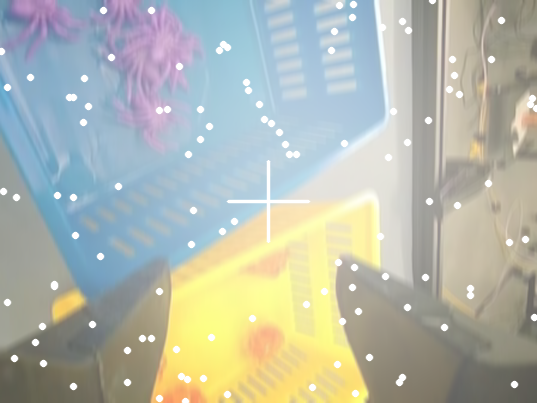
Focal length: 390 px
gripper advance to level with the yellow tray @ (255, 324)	8.7 centimeters
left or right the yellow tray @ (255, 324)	right
